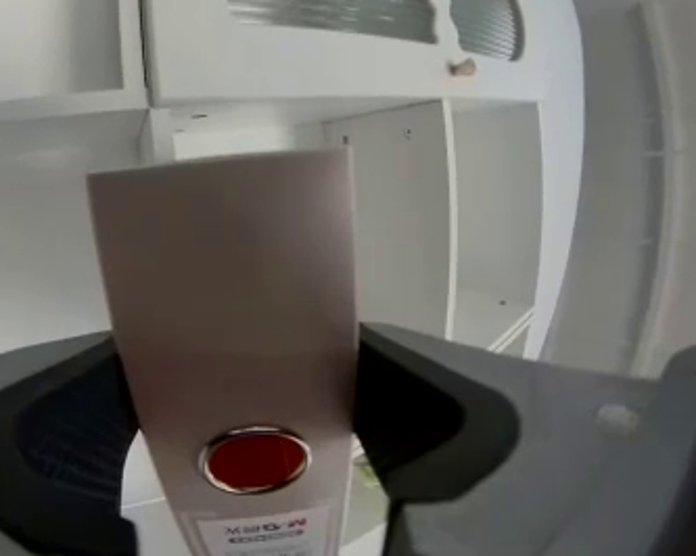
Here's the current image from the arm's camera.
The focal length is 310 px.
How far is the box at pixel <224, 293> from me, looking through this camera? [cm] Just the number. 7.1
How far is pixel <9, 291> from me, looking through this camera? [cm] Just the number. 29.4
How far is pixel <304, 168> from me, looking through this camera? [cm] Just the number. 6.7
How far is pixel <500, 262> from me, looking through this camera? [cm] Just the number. 71.0
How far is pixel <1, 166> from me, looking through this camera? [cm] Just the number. 23.2
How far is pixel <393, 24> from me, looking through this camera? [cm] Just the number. 26.0
